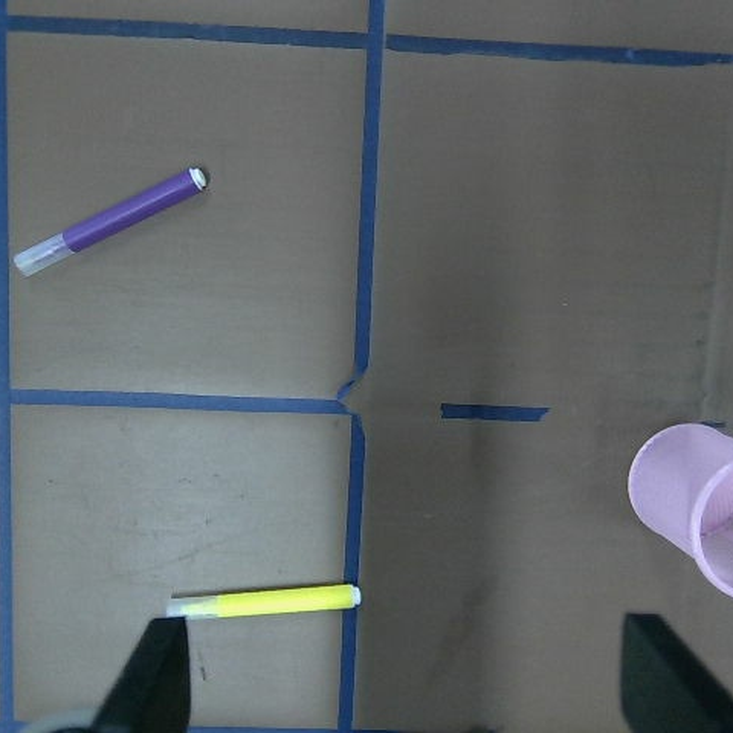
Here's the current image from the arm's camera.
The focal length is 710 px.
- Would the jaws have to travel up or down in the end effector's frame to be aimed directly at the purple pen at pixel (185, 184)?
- Up.
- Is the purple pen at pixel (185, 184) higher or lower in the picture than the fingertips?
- Higher.
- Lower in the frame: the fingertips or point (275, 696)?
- Point (275, 696).
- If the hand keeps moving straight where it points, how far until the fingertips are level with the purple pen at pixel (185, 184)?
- 31 cm.
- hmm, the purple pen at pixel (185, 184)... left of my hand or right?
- Left.
